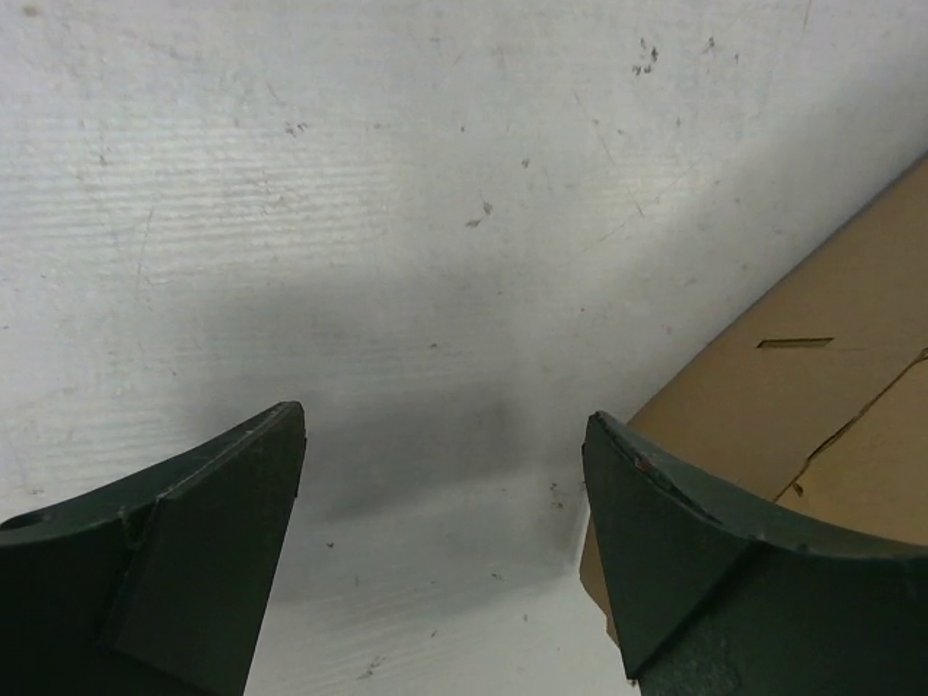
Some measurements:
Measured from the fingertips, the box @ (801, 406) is 4 inches away.
